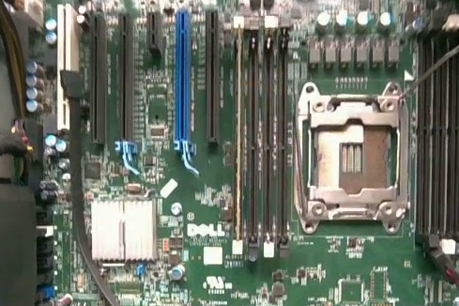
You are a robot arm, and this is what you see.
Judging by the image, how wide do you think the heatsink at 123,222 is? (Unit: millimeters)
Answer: 46 mm, roughly.
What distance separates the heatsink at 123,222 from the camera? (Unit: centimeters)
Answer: That's 26.1 cm.
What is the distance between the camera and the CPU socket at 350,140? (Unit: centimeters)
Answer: 25.4 cm, roughly.
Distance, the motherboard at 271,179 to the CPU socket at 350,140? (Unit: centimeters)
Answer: I'd say 6.0 cm.
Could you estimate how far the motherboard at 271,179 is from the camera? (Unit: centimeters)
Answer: It's 25.9 cm away.
